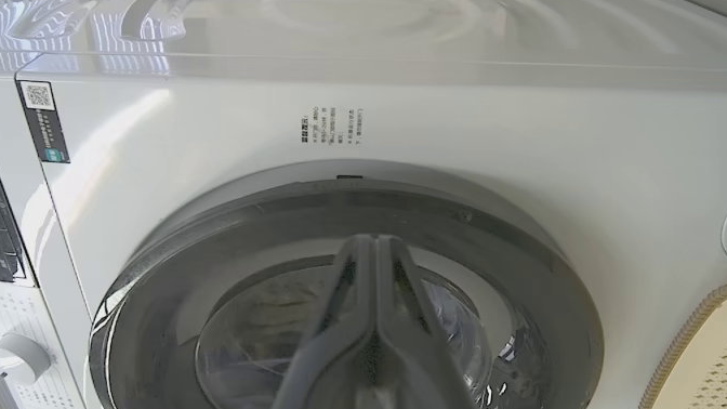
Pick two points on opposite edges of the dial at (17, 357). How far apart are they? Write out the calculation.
Actual size ≈ 5.2 cm
Edges: (0, 338), (37, 378)
Apparent size = √((37 − 0)² + (378 − 338)²) = 54 px
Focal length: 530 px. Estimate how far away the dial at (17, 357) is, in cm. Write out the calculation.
Depth = focal length × actual size ÷ apparent size = 530 × 5.2 ÷ 54 = 51.0 cm
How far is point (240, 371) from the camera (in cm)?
53.3
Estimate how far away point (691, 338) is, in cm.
46.5
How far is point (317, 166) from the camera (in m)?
0.385
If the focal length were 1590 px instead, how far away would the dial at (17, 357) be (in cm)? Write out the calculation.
Depth = focal length × actual size ÷ apparent size = 1590 × 5.2 ÷ 54 = 153.1 cm
